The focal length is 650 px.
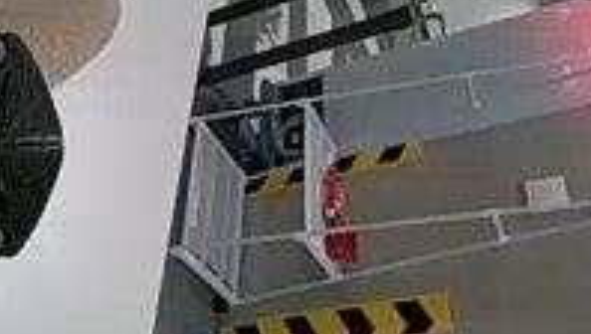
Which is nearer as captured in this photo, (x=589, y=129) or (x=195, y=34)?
(x=195, y=34)

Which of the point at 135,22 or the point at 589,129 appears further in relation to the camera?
the point at 589,129

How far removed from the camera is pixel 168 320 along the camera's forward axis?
2.025 meters

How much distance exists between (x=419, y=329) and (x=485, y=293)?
232mm

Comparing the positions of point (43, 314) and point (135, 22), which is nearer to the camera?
point (43, 314)

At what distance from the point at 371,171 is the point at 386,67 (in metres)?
0.521

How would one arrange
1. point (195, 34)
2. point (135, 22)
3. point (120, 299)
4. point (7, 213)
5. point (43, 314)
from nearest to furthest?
1. point (7, 213)
2. point (43, 314)
3. point (120, 299)
4. point (135, 22)
5. point (195, 34)

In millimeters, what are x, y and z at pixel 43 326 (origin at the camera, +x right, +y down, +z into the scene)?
(-146, 92, 372)

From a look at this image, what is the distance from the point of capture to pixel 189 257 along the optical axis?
207.9 cm

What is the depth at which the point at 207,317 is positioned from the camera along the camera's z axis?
2256 mm

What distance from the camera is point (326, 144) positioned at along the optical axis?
232.2 cm

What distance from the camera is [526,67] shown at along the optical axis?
2163 mm

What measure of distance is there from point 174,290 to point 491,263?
997 mm

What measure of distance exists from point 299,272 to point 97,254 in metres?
1.869

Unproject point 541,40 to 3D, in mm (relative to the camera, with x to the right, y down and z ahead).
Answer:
(940, -487, 2481)

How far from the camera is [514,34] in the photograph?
2552 mm

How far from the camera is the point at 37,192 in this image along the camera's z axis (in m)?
0.205

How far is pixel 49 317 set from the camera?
0.379m

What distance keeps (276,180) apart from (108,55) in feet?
6.813

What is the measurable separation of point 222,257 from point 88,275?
187.1cm

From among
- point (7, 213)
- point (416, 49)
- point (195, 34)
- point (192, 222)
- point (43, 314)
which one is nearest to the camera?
point (7, 213)

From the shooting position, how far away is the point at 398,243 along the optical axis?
219.7 cm

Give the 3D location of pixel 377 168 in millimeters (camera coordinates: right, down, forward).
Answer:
(303, 4, 2426)
